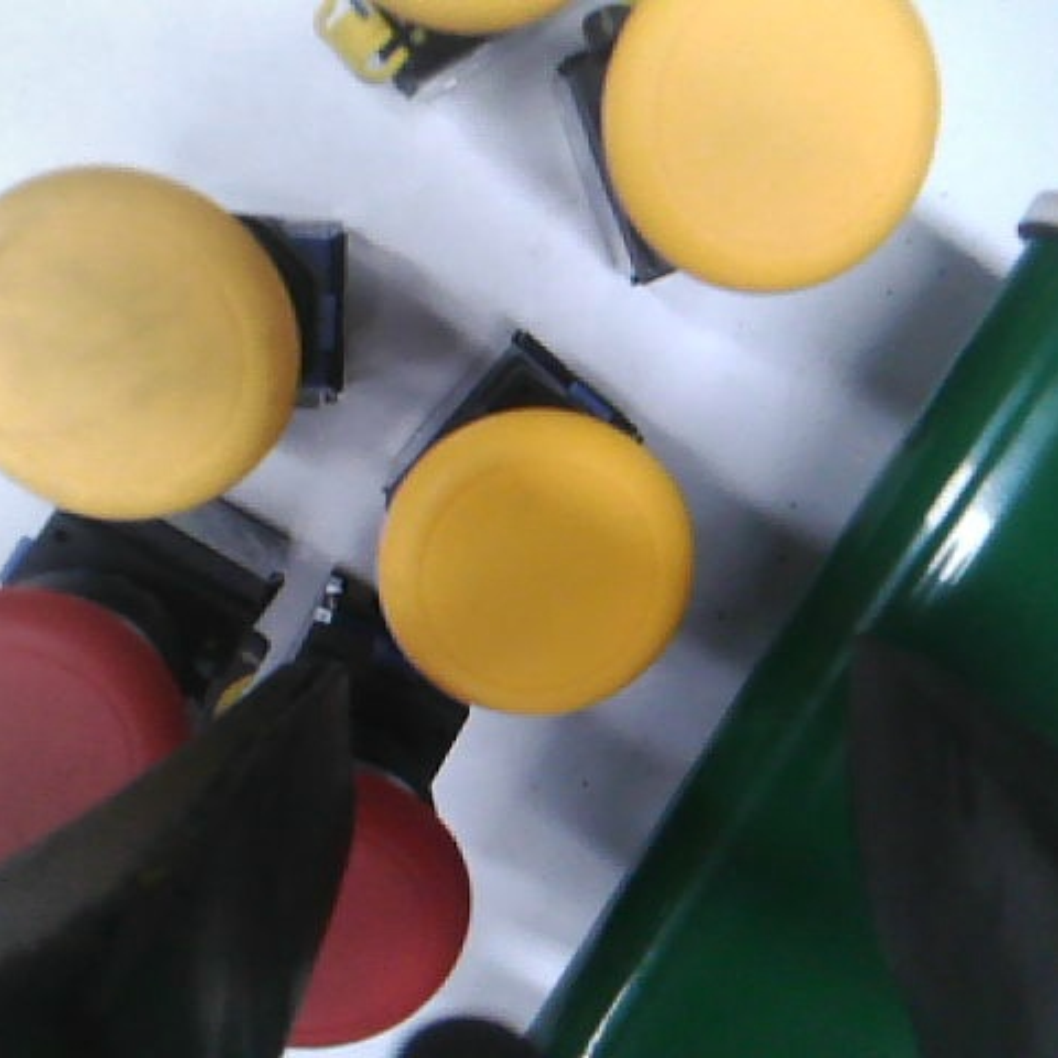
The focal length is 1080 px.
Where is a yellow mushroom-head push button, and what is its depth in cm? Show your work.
Position in the image: (768, 122)
Endpoints: (605, 145), (933, 145)
Size in pixels = 933 − 605 = 328 px
Physical size ≈ 3.8 cm
Distance = focal length × physical size / size in pixels = 1080 × 3.8 / 328 = 12.5 cm
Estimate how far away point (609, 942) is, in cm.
15.7
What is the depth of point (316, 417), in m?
0.197
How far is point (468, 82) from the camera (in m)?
0.187
